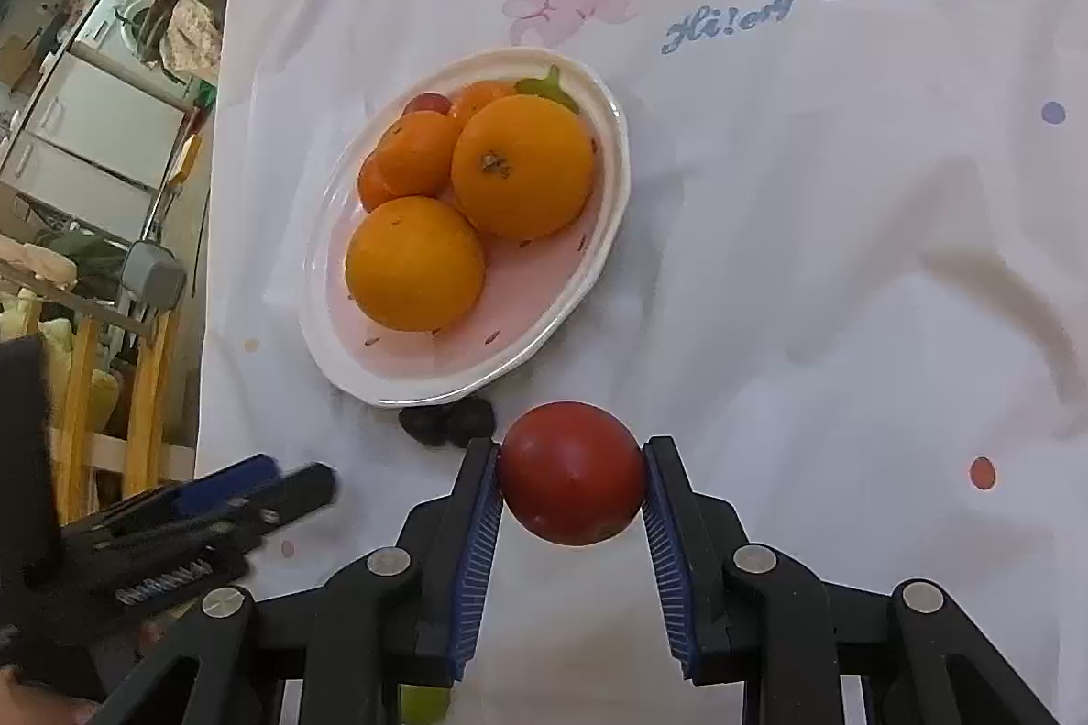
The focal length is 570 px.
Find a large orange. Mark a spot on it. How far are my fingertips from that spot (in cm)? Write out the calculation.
Where the fingertips would meet: pixel (577, 467), depth ≈ 12.9 cm
Large orange: pixel (525, 155), depth ≈ 21.8 cm
Forward = object depth - fingertip depth = 21.8 - 12.9 = 8.9 cm
Right of the fingertips ≈ -2.0 cm
Down from the fingertips ≈ -9.8 cm
Total distance = √(forward² + right² + down²) = √(8.9² + (-2.0)² + (-9.8)²) = 13.4 cm
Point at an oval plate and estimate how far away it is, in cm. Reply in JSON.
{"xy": [535, 279], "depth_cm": 25.1}
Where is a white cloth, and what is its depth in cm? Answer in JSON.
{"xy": [1014, 213], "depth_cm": 14.7}
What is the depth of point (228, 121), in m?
0.422
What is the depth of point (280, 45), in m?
0.401
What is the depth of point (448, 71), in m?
0.299
